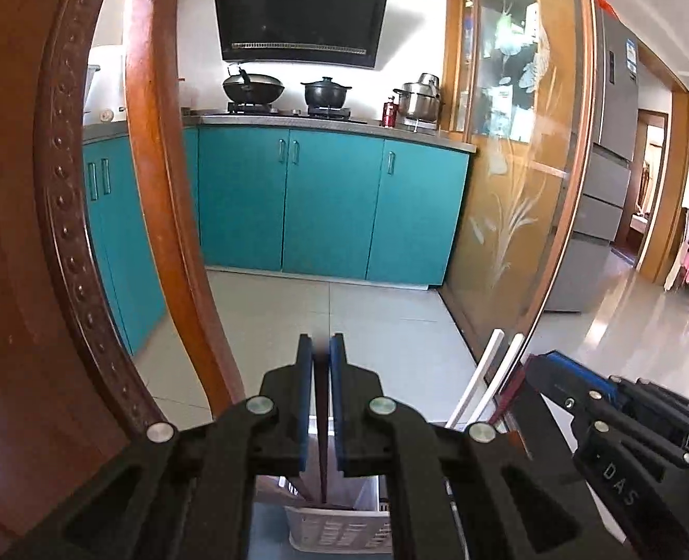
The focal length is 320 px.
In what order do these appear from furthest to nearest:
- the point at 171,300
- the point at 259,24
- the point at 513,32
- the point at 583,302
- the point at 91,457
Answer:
the point at 583,302, the point at 259,24, the point at 513,32, the point at 171,300, the point at 91,457

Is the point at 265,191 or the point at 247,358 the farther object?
the point at 265,191

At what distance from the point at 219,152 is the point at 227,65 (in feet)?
2.413

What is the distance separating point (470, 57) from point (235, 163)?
1.373 metres

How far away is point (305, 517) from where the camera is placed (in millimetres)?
182

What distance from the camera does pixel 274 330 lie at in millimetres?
1245

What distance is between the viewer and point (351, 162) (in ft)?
4.434

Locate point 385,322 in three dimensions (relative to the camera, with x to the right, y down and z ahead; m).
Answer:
(0.182, 0.186, 1.408)

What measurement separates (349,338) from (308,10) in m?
1.637

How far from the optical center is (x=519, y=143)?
1.006 metres

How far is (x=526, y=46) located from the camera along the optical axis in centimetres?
83.3

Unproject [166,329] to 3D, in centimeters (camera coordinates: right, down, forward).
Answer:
(-69.7, 20.2, 111.9)

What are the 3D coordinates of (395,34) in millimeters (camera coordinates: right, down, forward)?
(340, -1470, 1503)

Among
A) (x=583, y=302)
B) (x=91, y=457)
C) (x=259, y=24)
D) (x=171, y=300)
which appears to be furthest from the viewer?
(x=583, y=302)

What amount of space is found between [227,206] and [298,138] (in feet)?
1.500

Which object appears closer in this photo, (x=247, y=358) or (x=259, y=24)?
(x=247, y=358)

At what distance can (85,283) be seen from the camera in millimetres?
115

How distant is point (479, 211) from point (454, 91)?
2.749 ft

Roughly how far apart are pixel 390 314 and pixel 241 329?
0.668 m

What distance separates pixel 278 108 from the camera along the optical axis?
157.3cm

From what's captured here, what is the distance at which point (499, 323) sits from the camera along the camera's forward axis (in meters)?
1.112

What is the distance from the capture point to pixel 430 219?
149.6 cm

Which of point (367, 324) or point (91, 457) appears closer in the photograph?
point (91, 457)
